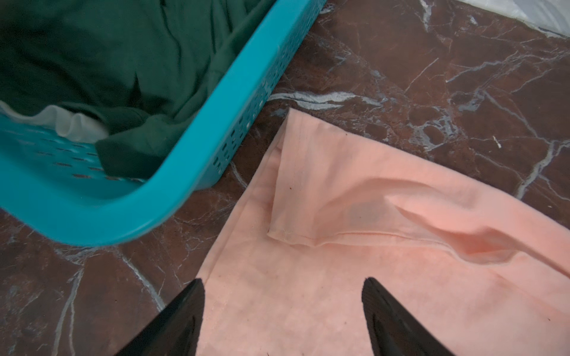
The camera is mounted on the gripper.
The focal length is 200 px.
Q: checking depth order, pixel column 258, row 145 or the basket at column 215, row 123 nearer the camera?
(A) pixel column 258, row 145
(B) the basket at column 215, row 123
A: B
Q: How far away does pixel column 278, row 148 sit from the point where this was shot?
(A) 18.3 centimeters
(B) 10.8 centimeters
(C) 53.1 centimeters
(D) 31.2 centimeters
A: A
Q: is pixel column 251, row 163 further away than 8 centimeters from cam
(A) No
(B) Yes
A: B
